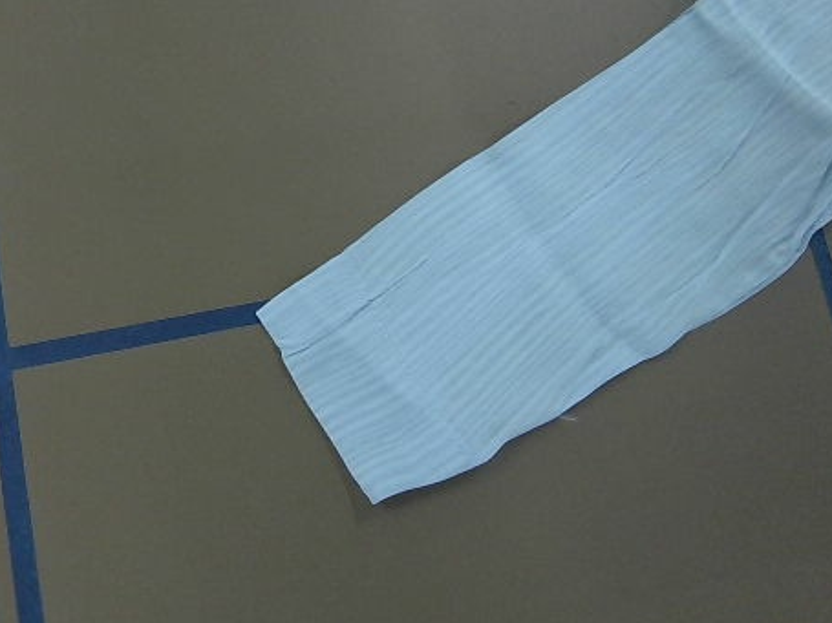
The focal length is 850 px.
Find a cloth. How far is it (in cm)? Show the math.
Location: (670, 185)
Edge pixels: (584, 87), (750, 293)
Size in pixels = sqrt((750 - 584)^2 + (293 - 87)^2) = 265 px
True size: about 13.1 cm
Distance = focal length * true size / size in pixels = 850 * 13.1 / 265 = 42.0 cm
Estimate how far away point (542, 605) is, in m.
0.38
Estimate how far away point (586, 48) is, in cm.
43.7
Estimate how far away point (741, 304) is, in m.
0.42
